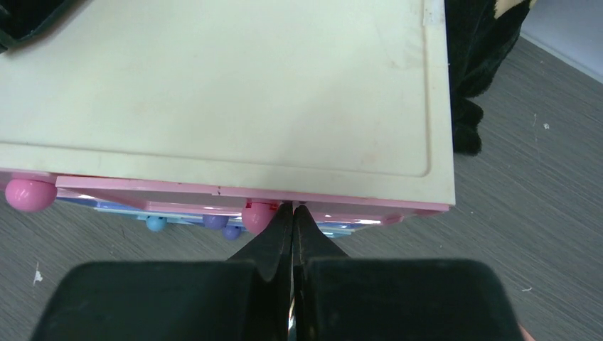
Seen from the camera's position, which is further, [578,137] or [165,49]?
[578,137]

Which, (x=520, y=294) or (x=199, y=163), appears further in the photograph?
(x=520, y=294)

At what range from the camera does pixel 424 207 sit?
0.124 meters

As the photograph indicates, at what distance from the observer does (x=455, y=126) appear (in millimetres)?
356

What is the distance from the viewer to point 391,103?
13.3 centimetres

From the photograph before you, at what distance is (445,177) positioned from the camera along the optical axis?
0.126 meters

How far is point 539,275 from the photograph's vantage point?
35.1 centimetres

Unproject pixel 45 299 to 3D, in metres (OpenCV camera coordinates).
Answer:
(-0.262, 0.130, 0.316)

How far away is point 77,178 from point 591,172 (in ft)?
1.737

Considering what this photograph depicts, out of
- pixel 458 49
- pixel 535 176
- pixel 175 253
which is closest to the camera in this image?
pixel 458 49

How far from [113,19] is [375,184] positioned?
13.0cm

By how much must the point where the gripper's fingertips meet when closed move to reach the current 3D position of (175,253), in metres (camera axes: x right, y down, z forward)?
(-0.130, 0.069, 0.185)

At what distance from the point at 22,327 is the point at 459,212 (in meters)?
0.487

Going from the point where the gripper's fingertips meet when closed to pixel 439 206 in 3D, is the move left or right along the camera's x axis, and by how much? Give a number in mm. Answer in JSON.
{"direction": "right", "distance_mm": 61}

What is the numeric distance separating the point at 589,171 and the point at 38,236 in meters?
0.657

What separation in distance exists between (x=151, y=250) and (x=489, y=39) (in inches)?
16.53

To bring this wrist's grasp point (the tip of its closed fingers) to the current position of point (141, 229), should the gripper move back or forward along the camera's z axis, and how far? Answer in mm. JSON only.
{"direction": "forward", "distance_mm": 188}

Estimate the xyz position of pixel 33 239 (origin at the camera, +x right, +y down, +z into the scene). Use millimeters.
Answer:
(-286, 70, 329)

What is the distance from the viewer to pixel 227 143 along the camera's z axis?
123 mm

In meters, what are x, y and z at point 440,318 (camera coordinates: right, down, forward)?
(0.014, 0.014, 0.031)

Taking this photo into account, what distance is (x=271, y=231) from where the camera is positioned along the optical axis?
0.349ft

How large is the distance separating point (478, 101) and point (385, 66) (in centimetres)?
33.2

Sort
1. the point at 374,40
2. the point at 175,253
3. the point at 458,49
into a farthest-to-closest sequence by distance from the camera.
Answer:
1. the point at 175,253
2. the point at 458,49
3. the point at 374,40

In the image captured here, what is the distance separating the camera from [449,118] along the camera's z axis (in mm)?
133

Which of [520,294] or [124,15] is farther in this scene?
[520,294]

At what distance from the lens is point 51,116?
118 millimetres

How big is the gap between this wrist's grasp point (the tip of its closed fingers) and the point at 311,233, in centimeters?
4.6
